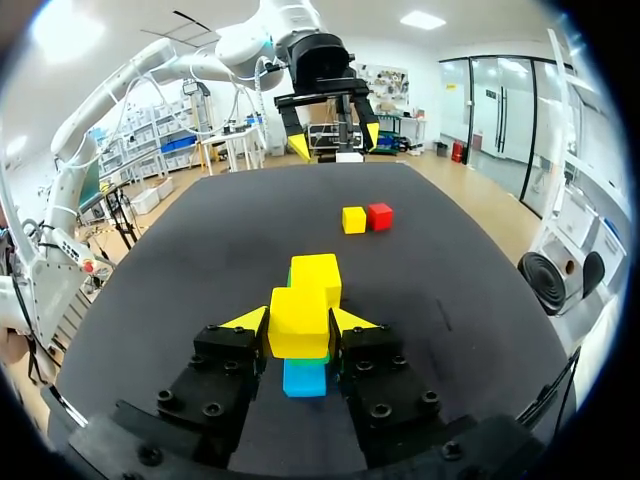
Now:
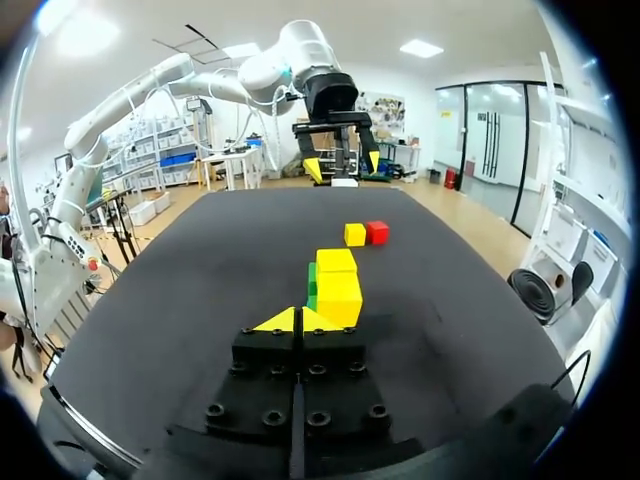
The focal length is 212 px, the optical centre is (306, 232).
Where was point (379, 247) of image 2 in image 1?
[381, 233]
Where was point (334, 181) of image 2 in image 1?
[338, 156]
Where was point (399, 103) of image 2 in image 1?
[402, 75]
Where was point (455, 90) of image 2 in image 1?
[460, 63]
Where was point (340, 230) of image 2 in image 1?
[338, 215]
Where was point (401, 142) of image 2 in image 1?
[406, 114]
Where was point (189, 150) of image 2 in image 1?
[189, 133]
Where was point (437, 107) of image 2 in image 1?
[442, 80]
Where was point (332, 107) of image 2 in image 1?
[320, 75]
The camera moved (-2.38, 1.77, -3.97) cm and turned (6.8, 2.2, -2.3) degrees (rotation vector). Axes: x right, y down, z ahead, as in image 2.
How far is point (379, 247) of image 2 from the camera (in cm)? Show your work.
In image 1: (381, 233)
Lens distortion: small
Without the rotation = (381, 233) rotated by (-6.8, -2.2, 2.3) degrees = (372, 261)
Parallax in y = 261 - 247 = 14 px
Pixels from centre = 261 - 232 = 29 px
Depth = (focal length × move down - pixels from centre × move ahead) / parallax = (212 × 1.77 - 29 × (-3.97)) / 14 = (375.24 - (-115.13)) / 14 = 490.37 / 14 = 35.0 cm
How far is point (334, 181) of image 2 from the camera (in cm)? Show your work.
In image 1: (338, 156)
Lens distortion: small
Without the rotation = (338, 156) rotated by (-6.8, -2.2, 2.3) degrees = (331, 185)
Parallax in y = 185 - 181 = 4 px, too small to triangulate
Estimated depth ≈ 259.9 cm
